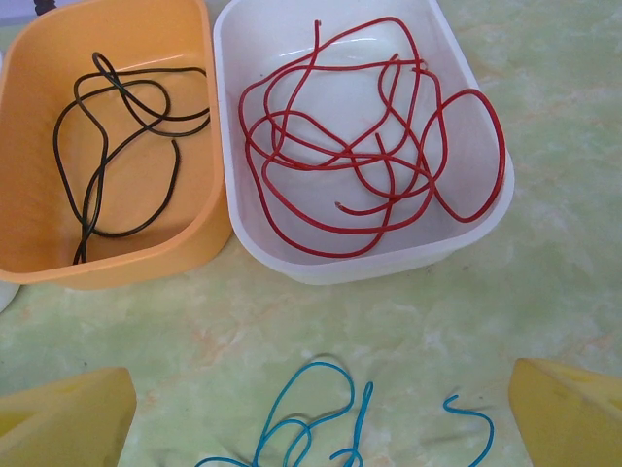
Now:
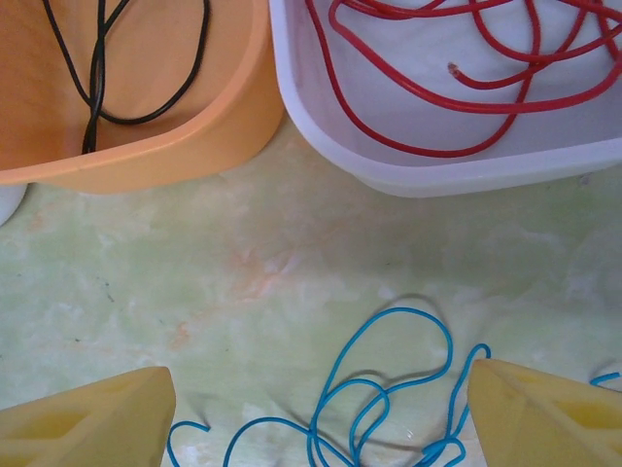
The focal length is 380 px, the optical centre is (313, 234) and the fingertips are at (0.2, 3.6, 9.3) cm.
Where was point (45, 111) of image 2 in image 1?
[45, 227]
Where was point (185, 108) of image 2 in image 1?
[158, 226]
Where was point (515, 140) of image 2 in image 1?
[384, 246]
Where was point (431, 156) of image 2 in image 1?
[332, 257]
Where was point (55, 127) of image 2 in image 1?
[53, 239]
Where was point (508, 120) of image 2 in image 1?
[379, 234]
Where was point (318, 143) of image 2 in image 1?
[254, 253]
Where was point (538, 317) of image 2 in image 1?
[408, 363]
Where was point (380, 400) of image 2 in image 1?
[304, 434]
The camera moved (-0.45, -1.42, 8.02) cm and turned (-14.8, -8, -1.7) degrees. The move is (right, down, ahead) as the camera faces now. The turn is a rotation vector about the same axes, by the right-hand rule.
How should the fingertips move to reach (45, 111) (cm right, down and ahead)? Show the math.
Same point in image 1: (45, 227)
Lens distortion: small
Corrected for the turn = (45, 227) rotated by (14.8, 8, 1.7) degrees = (111, 124)
Shift in x = 111 - 45 = 66 px
Pixels from centre = 111 - 313 = -202 px
Depth = (focal length * move right - pixels from centre * move ahead) / shift = (380 * (-0.45) - (-202) * 8.02) / 66 = (-171 - (-1620.04)) / 66 = 1449.04 / 66 = 22.0 cm
Right of the camera ≈ -15.8 cm
Down from the camera ≈ -7.2 cm
Offset = (right, down, depth) - fingertips = (-15.8, -7.2, 22.0) - (0.2, 3.6, 9.3) = (-16.0, -10.8, 12.7) cm
Between the fingers? no
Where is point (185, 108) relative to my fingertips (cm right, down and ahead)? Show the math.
Same point in image 1: (158, 226)
Lens distortion: small
Corrected for the turn = (158, 226) rotated by (14.8, 8, 1.7) degrees = (214, 124)
Shift in x = 214 - 185 = 29 px
Pixels from centre = 214 - 313 = -99 px
Depth = (focal length * move right - pixels from centre * move ahead) / shift = (380 * (-0.45) - (-99) * 8.02) / 29 = (-171 - (-793.98)) / 29 = 622.98 / 29 = 21.5 cm
Right of the camera = (x - centre x) * depth / focal length = (185 - 313) * 21.5 / 380 = -7.2 cm
Down from the camera = (y - centre y) * depth / focal length = (108 - 234) * 21.5 / 380 = -7.1 cm
Offset = (right, down, depth) - fingertips = (-7.2, -7.1, 21.5) - (0.2, 3.6, 9.3) = (-7.4, -10.7, 12.2) cm
Between the fingers? no
